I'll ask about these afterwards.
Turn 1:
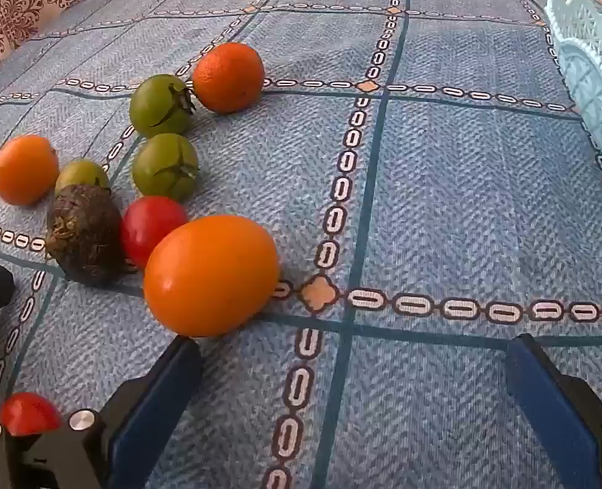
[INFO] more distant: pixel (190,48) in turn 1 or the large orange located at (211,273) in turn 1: pixel (190,48) in turn 1
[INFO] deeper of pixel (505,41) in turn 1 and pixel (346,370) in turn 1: pixel (505,41) in turn 1
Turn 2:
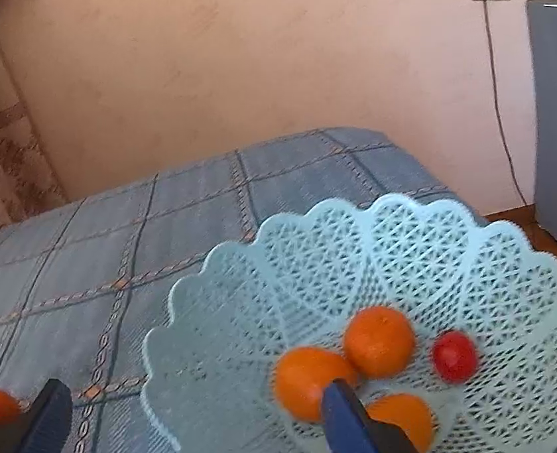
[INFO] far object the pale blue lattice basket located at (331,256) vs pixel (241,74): pixel (241,74)
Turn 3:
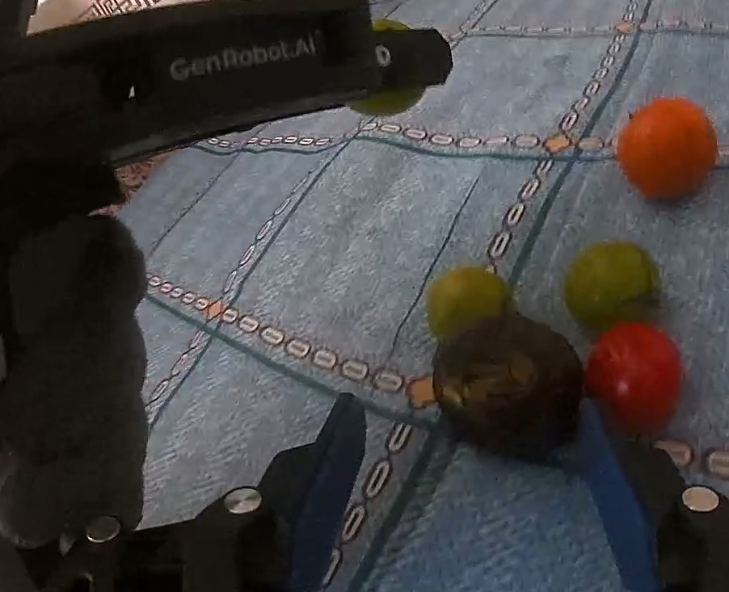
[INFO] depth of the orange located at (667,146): 138 mm
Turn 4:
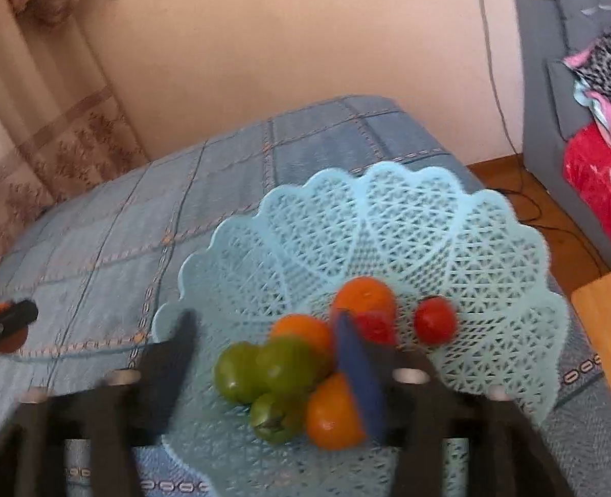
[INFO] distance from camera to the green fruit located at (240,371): 148 mm
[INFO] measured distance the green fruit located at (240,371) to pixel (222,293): 68 mm
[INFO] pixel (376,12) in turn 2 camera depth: 1093 mm
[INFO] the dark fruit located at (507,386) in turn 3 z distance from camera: 116 mm
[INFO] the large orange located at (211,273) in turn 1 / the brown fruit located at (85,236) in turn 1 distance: 57 mm
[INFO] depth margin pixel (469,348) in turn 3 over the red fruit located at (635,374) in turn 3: 21 mm
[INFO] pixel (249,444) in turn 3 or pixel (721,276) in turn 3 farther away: pixel (249,444) in turn 3
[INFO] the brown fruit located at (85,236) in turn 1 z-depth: 121 mm
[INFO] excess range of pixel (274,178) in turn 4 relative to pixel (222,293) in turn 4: 139 mm
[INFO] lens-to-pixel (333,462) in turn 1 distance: 94 mm
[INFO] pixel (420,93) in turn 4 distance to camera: 1085 mm
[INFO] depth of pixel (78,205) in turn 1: 122 mm
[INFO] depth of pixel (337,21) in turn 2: 1097 mm
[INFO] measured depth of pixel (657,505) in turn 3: 65 mm
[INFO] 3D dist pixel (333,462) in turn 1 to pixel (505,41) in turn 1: 280 mm
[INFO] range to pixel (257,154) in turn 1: 171 mm
